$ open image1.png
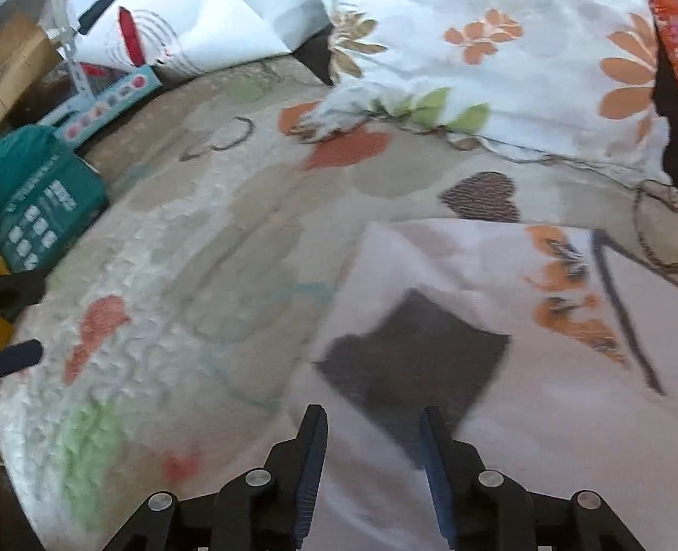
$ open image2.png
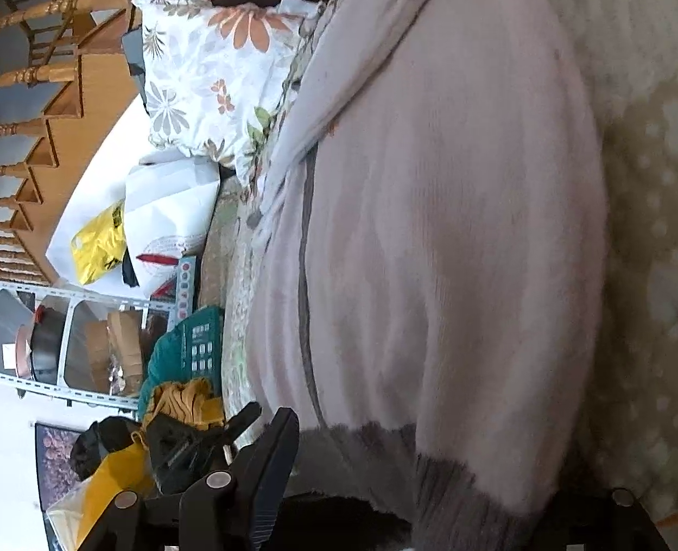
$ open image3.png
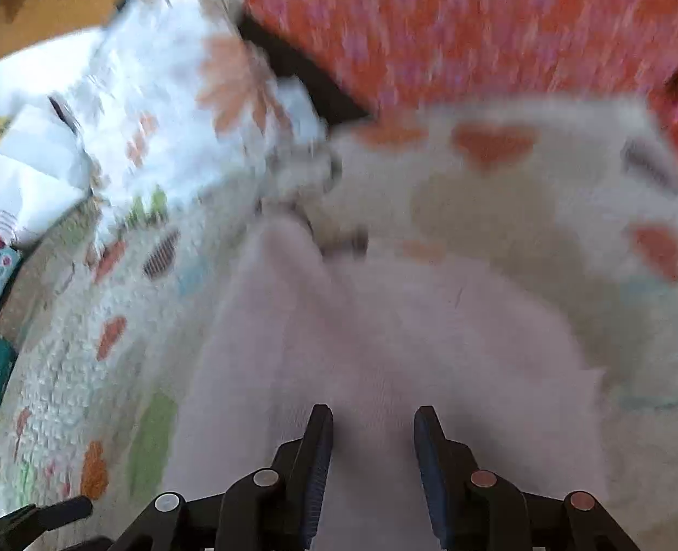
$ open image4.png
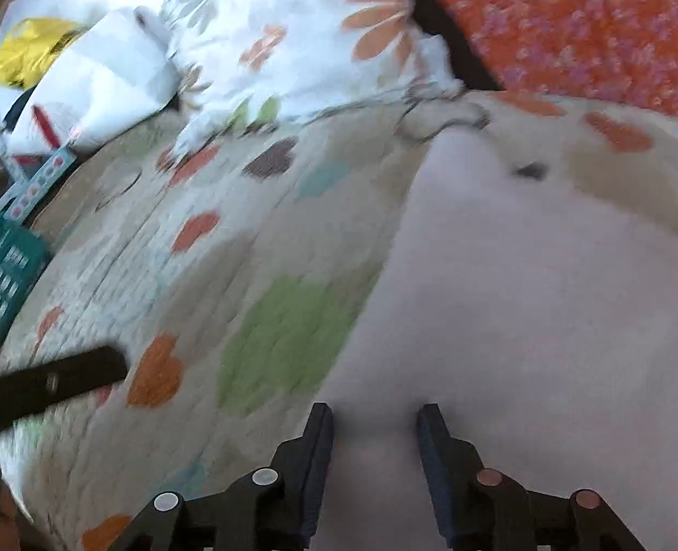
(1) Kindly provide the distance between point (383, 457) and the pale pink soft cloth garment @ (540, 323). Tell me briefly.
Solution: Close to 8.9 cm.
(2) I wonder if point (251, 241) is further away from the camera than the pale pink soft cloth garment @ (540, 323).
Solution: yep
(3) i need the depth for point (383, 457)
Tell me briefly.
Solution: 10.9 cm from the camera.
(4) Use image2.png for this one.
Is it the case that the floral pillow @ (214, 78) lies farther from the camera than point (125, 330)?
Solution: nope
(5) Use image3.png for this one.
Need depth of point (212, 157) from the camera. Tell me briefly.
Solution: Depth: 40.1 cm.
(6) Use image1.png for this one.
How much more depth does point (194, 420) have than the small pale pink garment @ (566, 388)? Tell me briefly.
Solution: By about 3.6 cm.
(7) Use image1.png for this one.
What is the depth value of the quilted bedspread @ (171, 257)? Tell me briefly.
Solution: Around 29.0 cm.
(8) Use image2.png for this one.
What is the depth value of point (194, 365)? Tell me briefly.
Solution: Maybe 79.0 cm.
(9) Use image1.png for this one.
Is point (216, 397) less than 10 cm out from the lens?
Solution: nope
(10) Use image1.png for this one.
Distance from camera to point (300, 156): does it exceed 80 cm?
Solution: nope
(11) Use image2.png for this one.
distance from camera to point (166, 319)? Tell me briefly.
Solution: 119.3 cm, roughly.
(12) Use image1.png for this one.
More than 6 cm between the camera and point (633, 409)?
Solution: yep
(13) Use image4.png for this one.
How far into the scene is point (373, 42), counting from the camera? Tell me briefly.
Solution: 34.1 cm from the camera.
